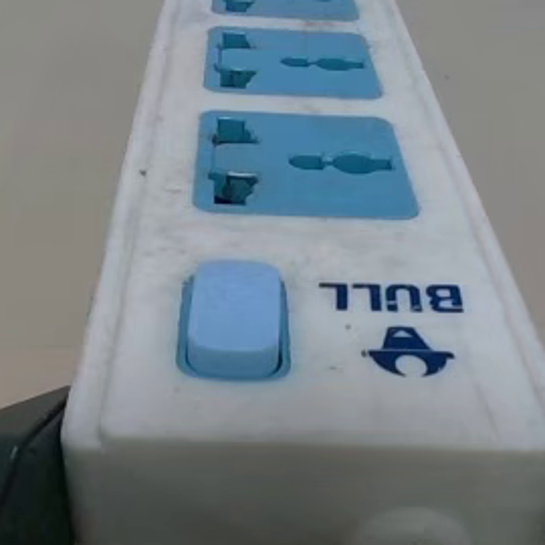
- the blue switch at pixel (235, 315) width estimate: 1.2cm
- the blue switch at pixel (235, 315) depth estimate: 8.9cm
